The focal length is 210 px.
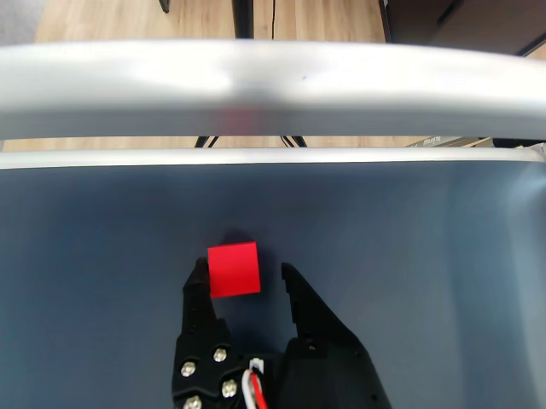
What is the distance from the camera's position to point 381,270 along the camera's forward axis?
164 millimetres

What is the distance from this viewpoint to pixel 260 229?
0.16 meters

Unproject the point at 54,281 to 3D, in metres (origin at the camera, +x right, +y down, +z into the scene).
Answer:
(-0.149, 0.054, 0.146)

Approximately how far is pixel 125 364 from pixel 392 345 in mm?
194

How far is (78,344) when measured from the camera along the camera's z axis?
14.4 cm

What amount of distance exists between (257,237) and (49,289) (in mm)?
149

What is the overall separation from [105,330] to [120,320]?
12 millimetres

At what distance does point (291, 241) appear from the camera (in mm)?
161

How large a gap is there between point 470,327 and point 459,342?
0.049ft

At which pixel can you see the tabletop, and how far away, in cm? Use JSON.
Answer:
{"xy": [409, 247], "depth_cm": 16.7}

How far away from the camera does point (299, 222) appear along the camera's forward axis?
16.2 cm

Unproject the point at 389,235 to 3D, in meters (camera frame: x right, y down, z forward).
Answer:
(0.097, 0.025, 0.167)

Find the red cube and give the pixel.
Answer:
(235, 268)

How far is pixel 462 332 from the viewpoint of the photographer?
6.52 inches

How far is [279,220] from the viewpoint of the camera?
16.1 centimetres

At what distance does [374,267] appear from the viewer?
0.537 feet
